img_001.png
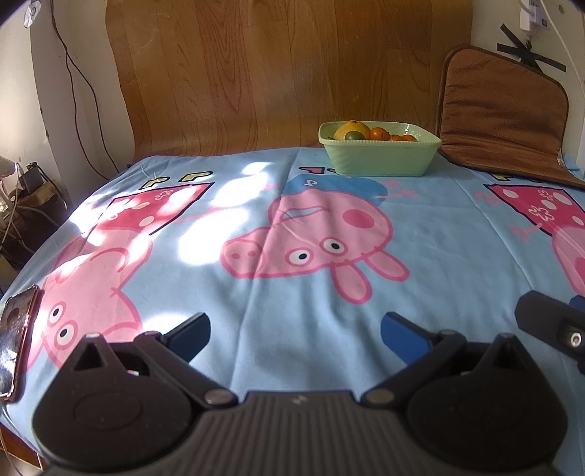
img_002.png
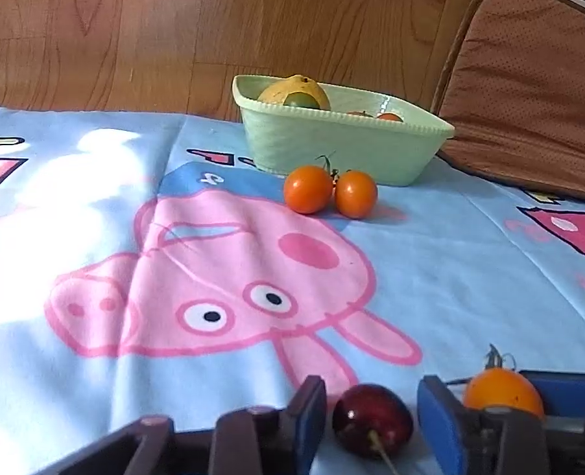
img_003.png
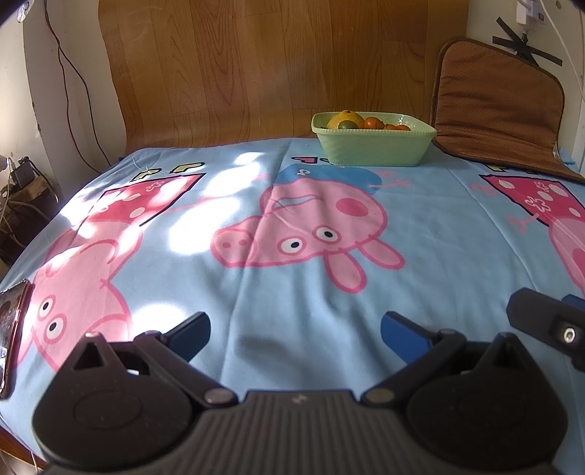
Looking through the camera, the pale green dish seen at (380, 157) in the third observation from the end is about 0.330 m away.
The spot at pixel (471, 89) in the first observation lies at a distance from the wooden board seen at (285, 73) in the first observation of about 0.370 m.
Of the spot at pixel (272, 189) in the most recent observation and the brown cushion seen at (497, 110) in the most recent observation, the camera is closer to the spot at pixel (272, 189) in the most recent observation.
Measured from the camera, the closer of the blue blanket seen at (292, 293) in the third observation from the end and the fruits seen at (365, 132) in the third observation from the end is the blue blanket.
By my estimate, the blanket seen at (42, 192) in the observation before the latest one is 0.277 m from the camera.
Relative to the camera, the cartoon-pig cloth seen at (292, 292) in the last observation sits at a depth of 0.186 m.
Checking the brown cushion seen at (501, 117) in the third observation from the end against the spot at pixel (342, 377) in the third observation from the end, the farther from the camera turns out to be the brown cushion seen at (501, 117) in the third observation from the end.
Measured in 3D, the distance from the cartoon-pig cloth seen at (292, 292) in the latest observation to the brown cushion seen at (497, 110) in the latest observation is 0.581 m.
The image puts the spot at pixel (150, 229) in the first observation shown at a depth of 0.298 m.
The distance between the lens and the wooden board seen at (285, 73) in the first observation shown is 0.443 m.
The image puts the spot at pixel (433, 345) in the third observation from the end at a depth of 0.090 m.
